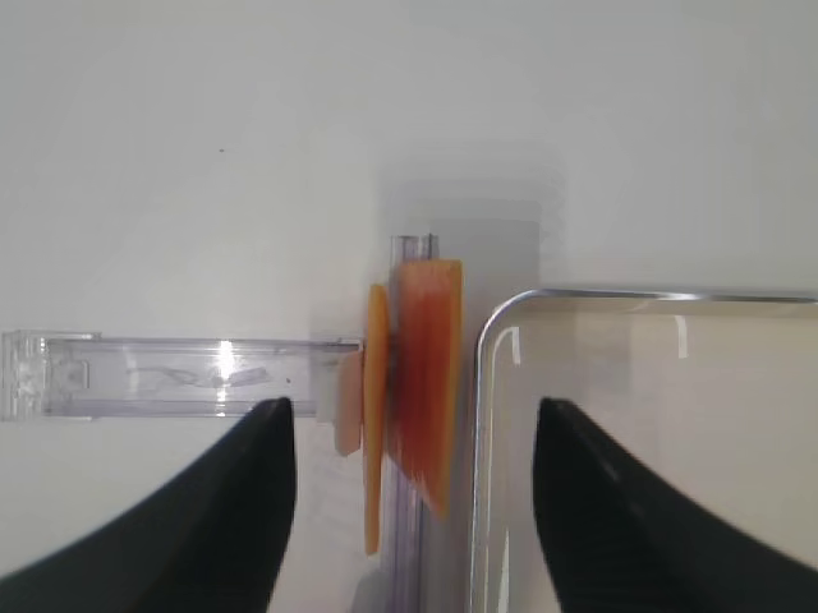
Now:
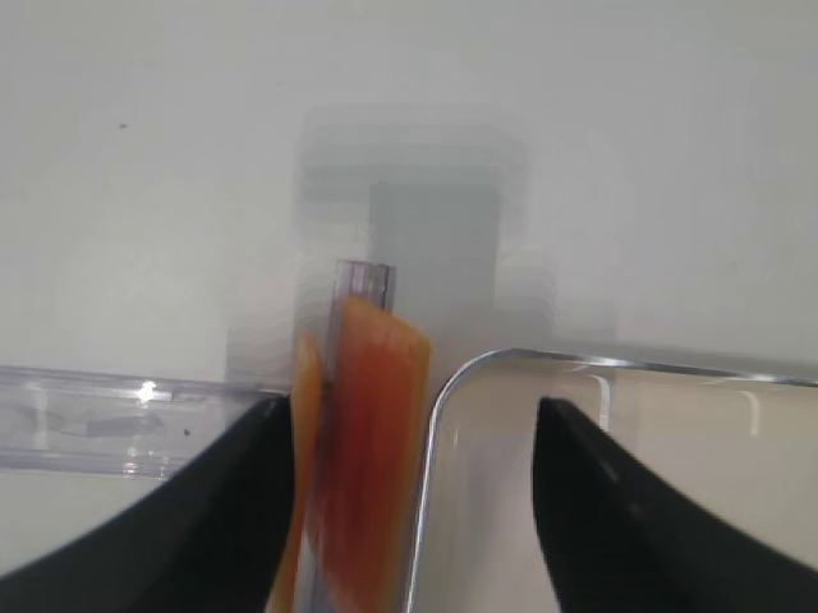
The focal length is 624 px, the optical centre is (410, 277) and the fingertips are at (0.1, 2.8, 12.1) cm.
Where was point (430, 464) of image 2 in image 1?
[480, 393]
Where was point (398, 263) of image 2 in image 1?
[441, 235]
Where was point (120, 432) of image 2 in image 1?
[238, 383]
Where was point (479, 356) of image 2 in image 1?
[516, 296]
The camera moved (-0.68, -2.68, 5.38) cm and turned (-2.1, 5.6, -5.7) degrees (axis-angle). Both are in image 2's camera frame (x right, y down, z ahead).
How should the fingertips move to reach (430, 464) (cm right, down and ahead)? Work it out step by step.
In image 1: (480, 393)
Lens distortion: small
Corrected for the turn = (480, 393) rotated by (2.1, -5.6, 5.7) degrees = (408, 372)
Parallax in y = 372 - 464 = -92 px
Pixels from centre = 372 - 277 = 95 px
Depth = (focal length * move down - pixels from centre * move ahead) / parallax = (624 * (-2.68) - 95 * 5.38) / (-92) = (-1672.32 - 511.1) / (-92) = -2183.42 / (-92) = 23.7 cm
Right of the camera = (x - centre x) * depth / focal length = (430 - 410) * 23.7 / 624 = 0.8 cm
Down from the camera = (y - centre y) * depth / focal length = (464 - 277) * 23.7 / 624 = 7.1 cm
From the fingertips = (right, down, depth) - fingertips = (0.8, 7.1, 23.7) - (0.1, 2.8, 12.1) = (0.7, 4.3, 11.6) cm
Between the fingers? no
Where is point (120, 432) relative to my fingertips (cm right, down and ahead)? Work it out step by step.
In image 1: (238, 383)
Lens distortion: small
Corrected for the turn = (238, 383) rotated by (2.1, -5.6, 5.7) degrees = (163, 342)
Parallax in y = 342 - 432 = -90 px
Pixels from centre = 342 - 277 = 65 px
Depth = (focal length * move down - pixels from centre * move ahead) / parallax = (624 * (-2.68) - 65 * 5.38) / (-90) = (-1672.32 - 349.7) / (-90) = -2022.02 / (-90) = 22.5 cm
Right of the camera = (x - centre x) * depth / focal length = (120 - 410) * 22.5 / 624 = -10.5 cm
Down from the camera = (y - centre y) * depth / focal length = (432 - 277) * 22.5 / 624 = 5.6 cm
From the fingertips = (right, down, depth) - fingertips = (-10.5, 5.6, 22.5) - (0.1, 2.8, 12.1) = (-10.6, 2.8, 10.4) cm
Between the fingers? no
